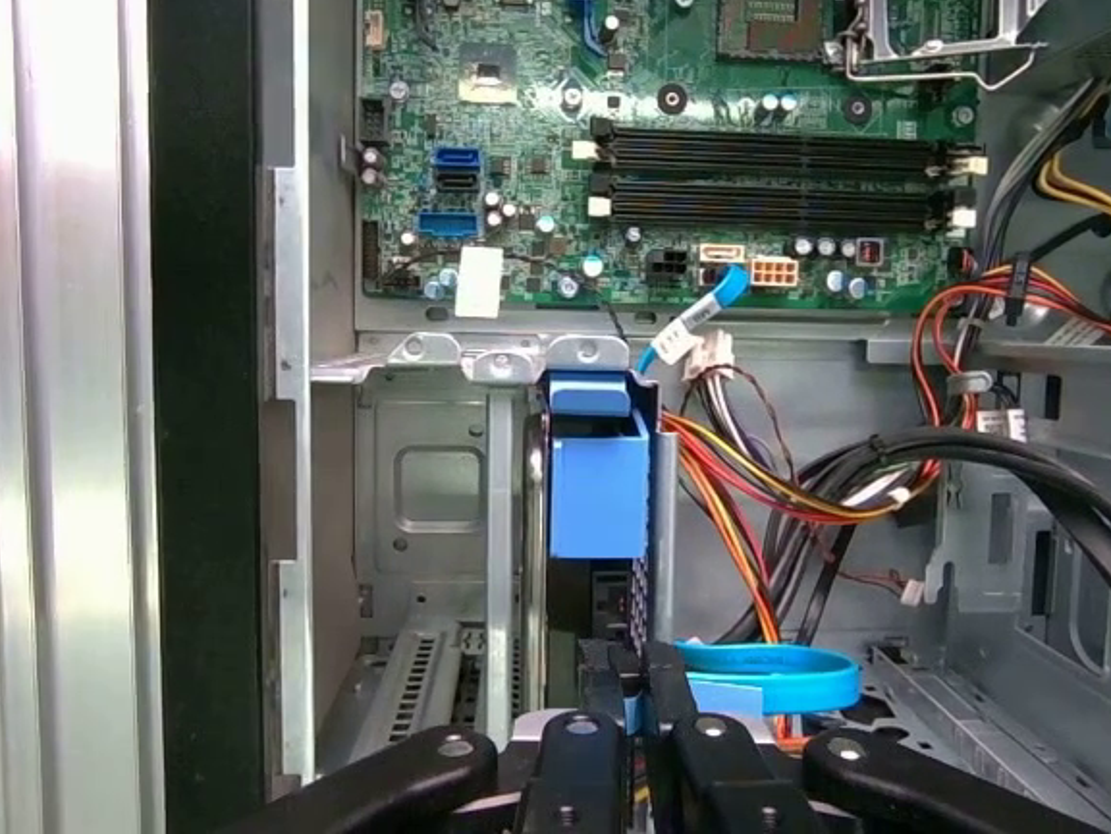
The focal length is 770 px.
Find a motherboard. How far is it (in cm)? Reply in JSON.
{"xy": [604, 91], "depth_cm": 29.9}
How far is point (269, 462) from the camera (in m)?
0.148
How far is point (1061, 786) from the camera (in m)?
0.243
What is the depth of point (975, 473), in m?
0.276
